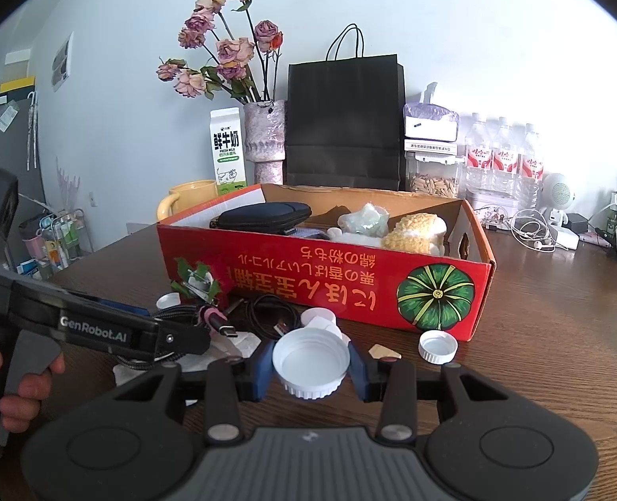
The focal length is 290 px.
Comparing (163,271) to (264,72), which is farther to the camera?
(264,72)

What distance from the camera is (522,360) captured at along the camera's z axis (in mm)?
177

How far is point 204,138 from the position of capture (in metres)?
0.872

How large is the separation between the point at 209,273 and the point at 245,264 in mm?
33

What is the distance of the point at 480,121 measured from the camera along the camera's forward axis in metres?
0.508

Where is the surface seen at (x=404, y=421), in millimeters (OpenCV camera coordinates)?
(22, 39, 57)

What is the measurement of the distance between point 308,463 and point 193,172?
1029 millimetres

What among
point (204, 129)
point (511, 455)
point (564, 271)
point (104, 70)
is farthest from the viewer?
point (104, 70)

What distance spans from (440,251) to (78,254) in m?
2.139

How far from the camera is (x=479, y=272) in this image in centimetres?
18.2

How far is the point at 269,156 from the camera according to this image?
2.177ft

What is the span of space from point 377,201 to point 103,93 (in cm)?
145.3

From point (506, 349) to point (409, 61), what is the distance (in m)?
0.627

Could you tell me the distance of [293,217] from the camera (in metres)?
0.308

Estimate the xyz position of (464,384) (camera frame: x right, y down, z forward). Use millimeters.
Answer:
(48, 40, 75)

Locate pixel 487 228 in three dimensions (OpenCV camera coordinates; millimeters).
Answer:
(331, -47, 477)

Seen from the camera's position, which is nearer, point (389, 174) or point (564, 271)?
point (564, 271)

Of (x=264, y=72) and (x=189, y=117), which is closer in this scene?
(x=264, y=72)

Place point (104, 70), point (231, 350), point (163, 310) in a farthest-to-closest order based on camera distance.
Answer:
point (104, 70) → point (163, 310) → point (231, 350)

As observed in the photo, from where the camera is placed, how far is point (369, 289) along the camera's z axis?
0.222 m

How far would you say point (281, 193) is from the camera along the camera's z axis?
1.571 feet

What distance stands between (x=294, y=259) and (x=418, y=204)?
24.2cm

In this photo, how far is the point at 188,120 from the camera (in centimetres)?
87.7
